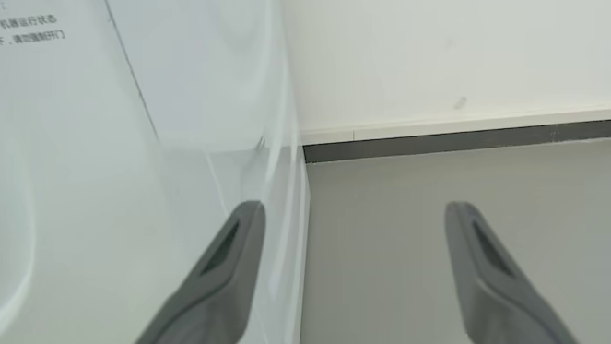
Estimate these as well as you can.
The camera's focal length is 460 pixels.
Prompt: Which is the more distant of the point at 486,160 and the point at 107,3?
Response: point at 486,160

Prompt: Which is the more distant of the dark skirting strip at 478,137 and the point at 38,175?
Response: dark skirting strip at 478,137

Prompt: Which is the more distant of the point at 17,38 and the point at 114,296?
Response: point at 114,296

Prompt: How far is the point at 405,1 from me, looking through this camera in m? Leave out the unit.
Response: 0.783

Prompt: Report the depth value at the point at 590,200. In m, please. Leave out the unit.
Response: 0.748

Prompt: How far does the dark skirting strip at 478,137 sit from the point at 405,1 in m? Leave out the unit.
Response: 0.316

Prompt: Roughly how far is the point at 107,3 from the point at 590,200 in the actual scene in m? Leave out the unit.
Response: 0.806

